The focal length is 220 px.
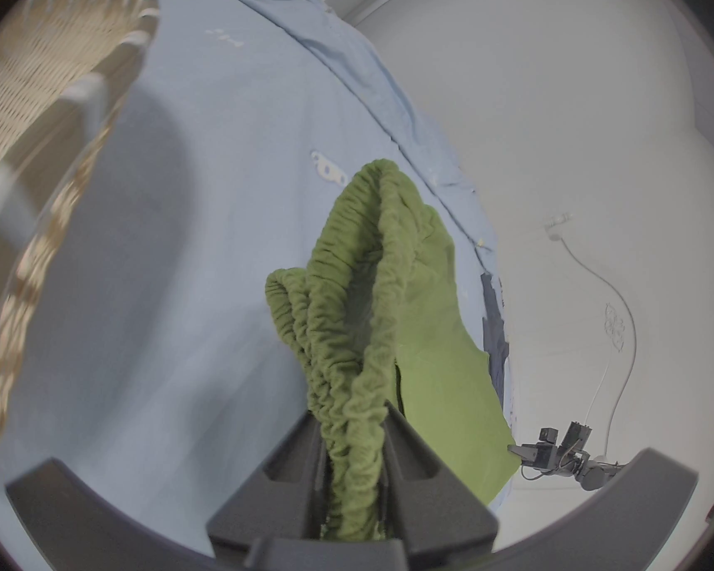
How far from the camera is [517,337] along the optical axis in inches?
36.32

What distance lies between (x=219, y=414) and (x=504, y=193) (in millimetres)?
1902

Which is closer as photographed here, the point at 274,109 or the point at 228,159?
the point at 228,159

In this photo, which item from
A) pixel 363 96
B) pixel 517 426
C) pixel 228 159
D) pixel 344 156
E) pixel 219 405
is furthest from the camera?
pixel 517 426

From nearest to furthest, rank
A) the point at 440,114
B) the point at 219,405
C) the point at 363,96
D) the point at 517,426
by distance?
the point at 219,405 → the point at 363,96 → the point at 517,426 → the point at 440,114

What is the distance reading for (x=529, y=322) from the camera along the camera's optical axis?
915 millimetres

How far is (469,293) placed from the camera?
0.51 meters

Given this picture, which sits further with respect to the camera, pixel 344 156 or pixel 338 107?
pixel 338 107

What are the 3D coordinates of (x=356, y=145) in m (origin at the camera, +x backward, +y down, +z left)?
(-0.265, -0.192, 0.000)

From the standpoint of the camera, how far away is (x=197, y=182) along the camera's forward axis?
0.10 m

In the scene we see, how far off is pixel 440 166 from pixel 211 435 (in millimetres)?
617

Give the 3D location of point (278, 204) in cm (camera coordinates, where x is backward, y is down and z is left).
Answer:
(-14.6, -5.9, 5.7)

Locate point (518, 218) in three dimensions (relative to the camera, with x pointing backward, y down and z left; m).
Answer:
(-1.208, -0.446, -1.074)

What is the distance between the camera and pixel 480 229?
696 millimetres

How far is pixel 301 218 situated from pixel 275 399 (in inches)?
5.07

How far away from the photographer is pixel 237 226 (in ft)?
0.39

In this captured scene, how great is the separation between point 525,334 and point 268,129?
1.24 meters

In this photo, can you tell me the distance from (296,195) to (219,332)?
11.8 cm

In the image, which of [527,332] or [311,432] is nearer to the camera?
[311,432]

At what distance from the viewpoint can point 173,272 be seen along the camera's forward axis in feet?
0.28

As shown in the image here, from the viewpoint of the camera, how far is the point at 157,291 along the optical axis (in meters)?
0.08

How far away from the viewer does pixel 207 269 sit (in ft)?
0.33
